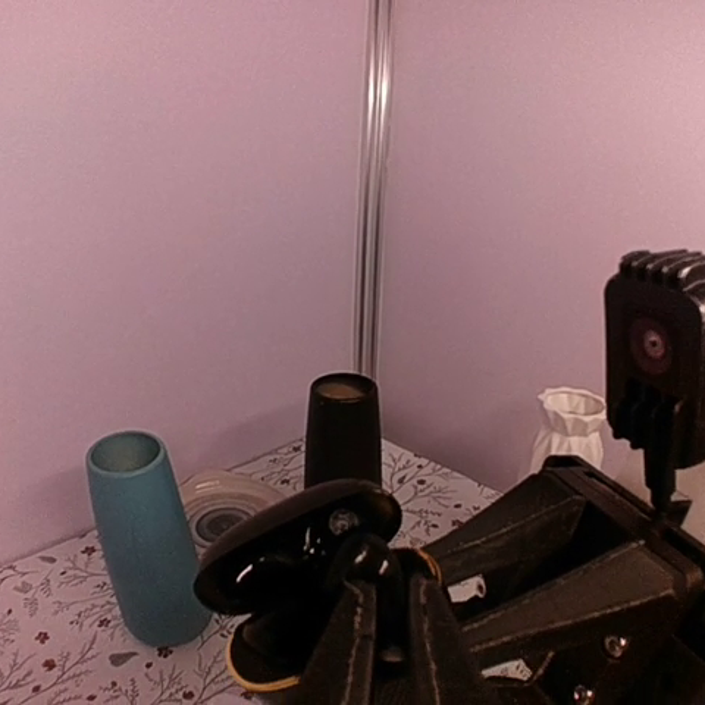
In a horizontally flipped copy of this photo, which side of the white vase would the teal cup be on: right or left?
Right.
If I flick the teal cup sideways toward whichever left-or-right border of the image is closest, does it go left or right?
Left.
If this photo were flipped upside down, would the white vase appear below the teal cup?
Yes.
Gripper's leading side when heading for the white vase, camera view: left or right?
Right.
